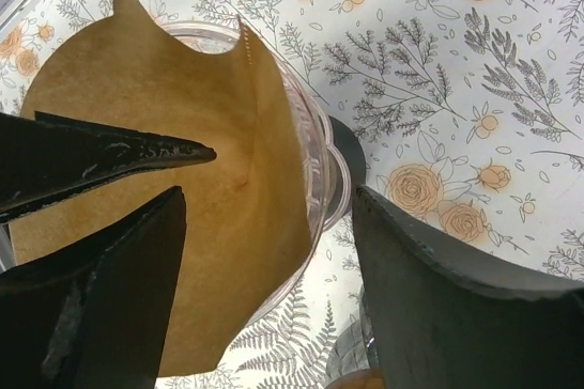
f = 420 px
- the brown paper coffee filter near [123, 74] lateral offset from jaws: Left: 4.9 cm
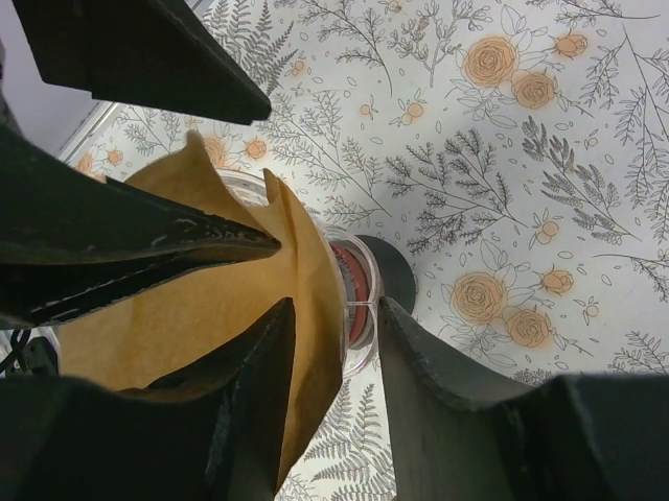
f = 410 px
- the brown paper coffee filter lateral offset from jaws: Left: 5.5 cm
